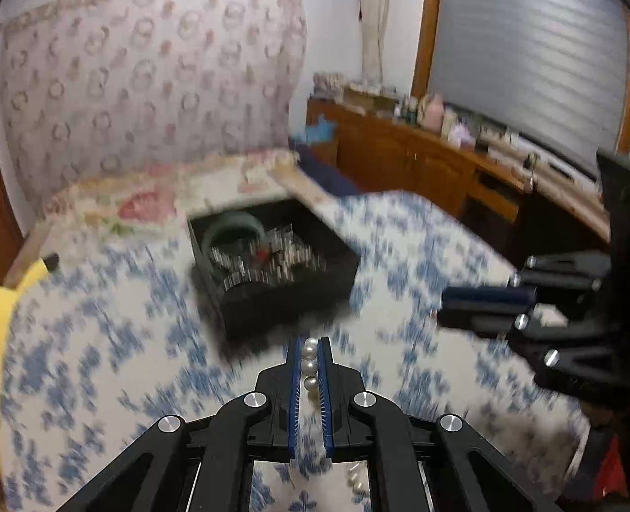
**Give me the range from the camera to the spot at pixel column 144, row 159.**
~1667mm.

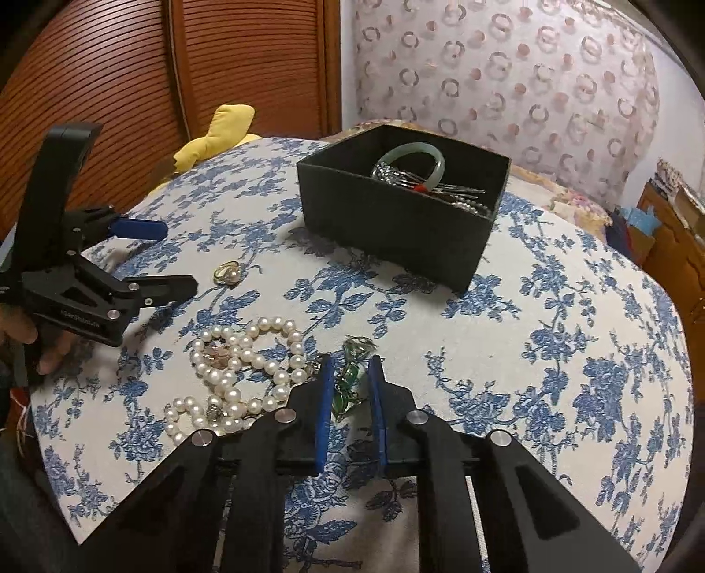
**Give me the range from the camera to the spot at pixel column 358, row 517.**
~86mm.

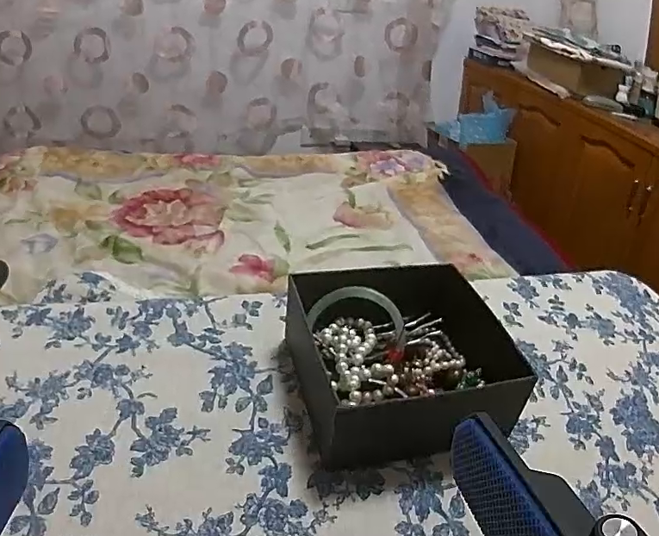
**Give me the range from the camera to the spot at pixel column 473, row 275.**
~1037mm.

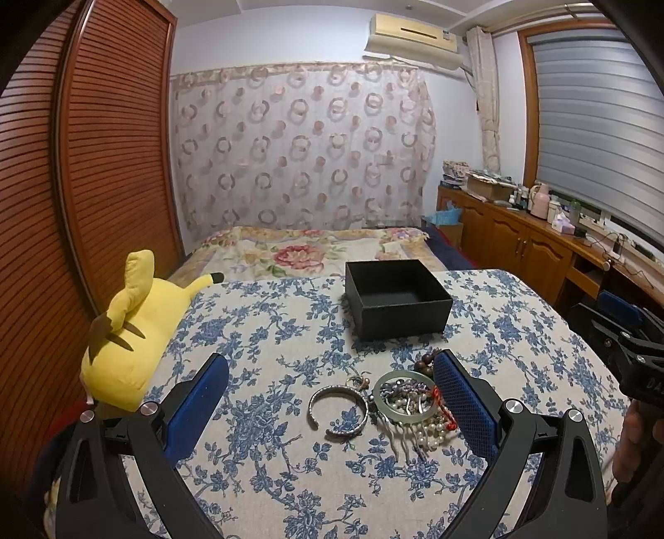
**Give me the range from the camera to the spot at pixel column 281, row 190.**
~2073mm.

